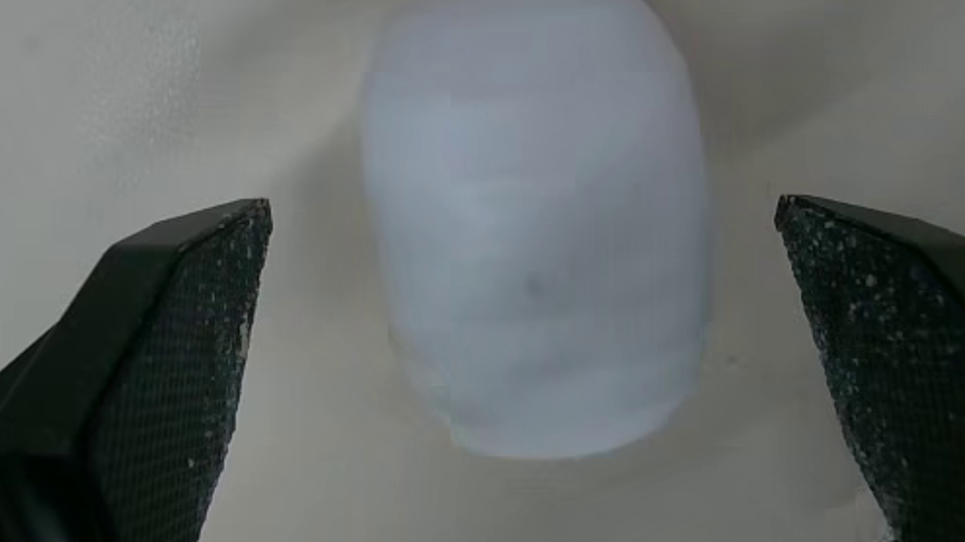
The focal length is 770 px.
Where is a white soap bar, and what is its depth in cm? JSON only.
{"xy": [537, 193], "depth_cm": 8.0}
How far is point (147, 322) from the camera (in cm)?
6.5
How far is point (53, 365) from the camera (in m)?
0.061
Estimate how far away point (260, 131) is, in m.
0.112
